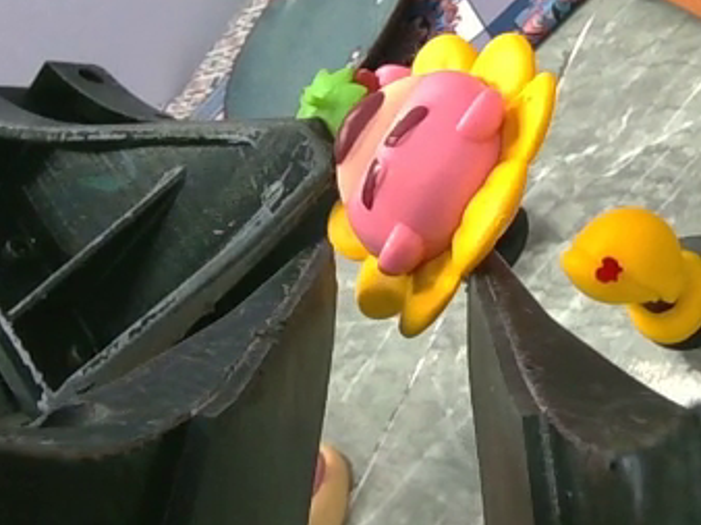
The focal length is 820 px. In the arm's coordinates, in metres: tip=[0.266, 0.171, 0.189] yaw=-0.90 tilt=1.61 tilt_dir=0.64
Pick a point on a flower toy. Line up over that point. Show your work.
Flower toy: at (440, 135)
Going straight down, the gripper lands at: (397, 265)
Error right in the picture ~ 0.023 m
Error up in the picture ~ 0.008 m
Picture right, in the arm's axes = (cos(yaw), sin(yaw)) = (cos(-0.90), sin(-0.90)) = (0.622, -0.783)
Picture up, in the arm's axes = (-sin(yaw), cos(yaw)) = (0.783, 0.622)
Move = error right * picture right + error up * picture up = 0.023 * (0.622, -0.783) + 0.008 * (0.783, 0.622) = (0.021, -0.013) m
New position = tip + move = (0.266, 0.171) + (0.021, -0.013) = (0.287, 0.158) m
Length of the move = sqrt(0.021**2 + (-0.013)**2) = 0.025 m
Lined up before the move (within 0.02 m)? 0.025 >= 0.02, so no
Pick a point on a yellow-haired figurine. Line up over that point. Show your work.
Yellow-haired figurine: at (681, 291)
Going straight down, the gripper lands at: (397, 265)
Error right in the picture ~ -0.011 m (measured parallel to the ground, though from here the point appears right of the landing spot)
Error up in the picture ~ 0.074 m (measured parallel to the ground, though from here the point appears below the landing spot)
Picture right, in the arm's axes = (cos(yaw), sin(yaw)) = (cos(-0.90), sin(-0.90)) = (0.622, -0.783)
Picture up, in the arm's axes = (-sin(yaw), cos(yaw)) = (0.783, 0.622)
Move = error right * picture right + error up * picture up = -0.011 * (0.622, -0.783) + 0.074 * (0.783, 0.622) = (0.051, 0.055) m
New position = tip + move = (0.266, 0.171) + (0.051, 0.055) = (0.317, 0.226) m
Length of the move = sqrt(0.051**2 + 0.055**2) = 0.075 m
Lined up before the move (within 0.02 m)? 0.075 >= 0.02, so no
